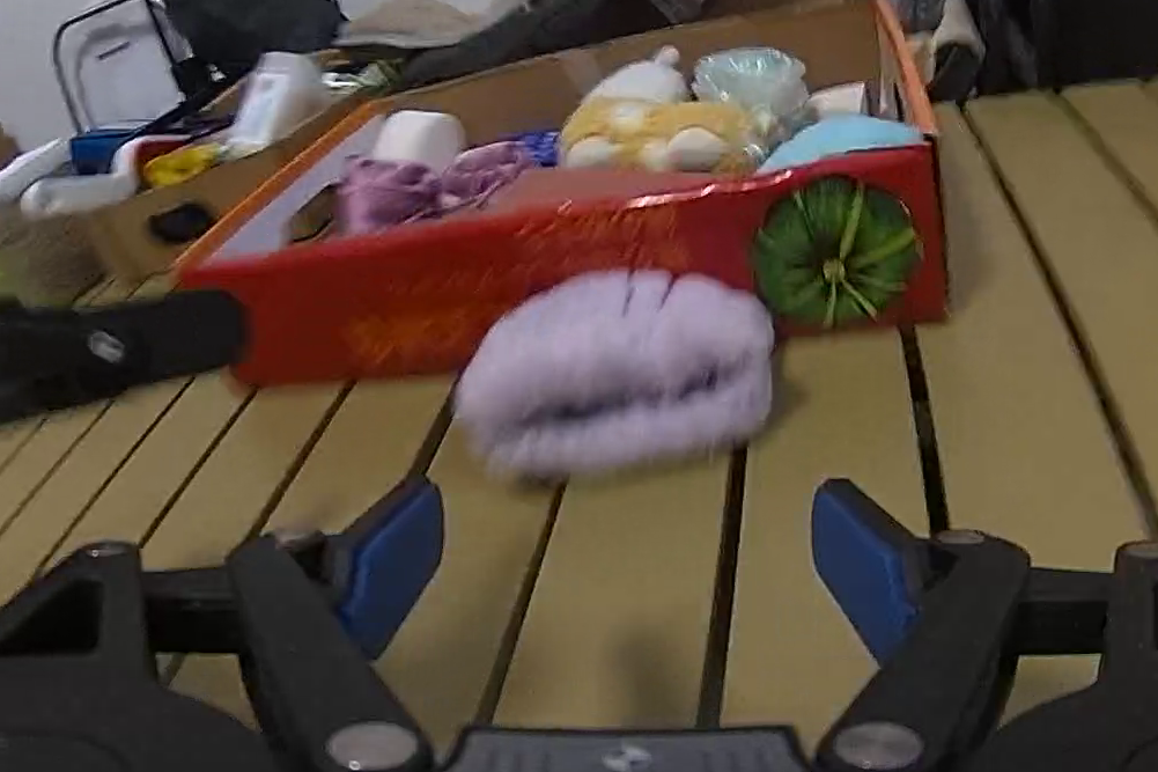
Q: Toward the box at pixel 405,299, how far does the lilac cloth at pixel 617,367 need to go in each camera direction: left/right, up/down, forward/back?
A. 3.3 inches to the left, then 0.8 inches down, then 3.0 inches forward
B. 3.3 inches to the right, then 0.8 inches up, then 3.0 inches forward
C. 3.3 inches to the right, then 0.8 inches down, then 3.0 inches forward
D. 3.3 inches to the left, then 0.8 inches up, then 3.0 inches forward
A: D.
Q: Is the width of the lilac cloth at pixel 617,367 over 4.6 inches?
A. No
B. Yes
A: A.
